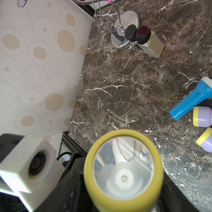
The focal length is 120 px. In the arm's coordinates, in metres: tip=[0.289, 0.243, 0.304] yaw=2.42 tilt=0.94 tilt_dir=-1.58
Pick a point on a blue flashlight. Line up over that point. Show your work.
Blue flashlight: at (194, 99)
Spot straight below the gripper: (191, 143)
Gap right in the picture ≈ 0.024 m
Gap up in the picture ≈ 0.100 m
Picture right, in the arm's axes = (cos(yaw), sin(yaw)) = (cos(2.42), sin(2.42)) = (-0.751, 0.661)
Picture up, in the arm's axes = (-sin(yaw), cos(yaw)) = (-0.661, -0.751)
Move = gap right × picture right + gap up × picture up = 0.024 × (-0.751, 0.661) + 0.100 × (-0.661, -0.751) = (-0.084, -0.059) m
Target = tip + move = (0.289, 0.243) + (-0.084, -0.059) = (0.205, 0.184) m
Length of the move = √((-0.084)² + (-0.059)²) = 0.103 m
Already lined up (within 0.02 m)? 0.103 ≥ 0.02, so no
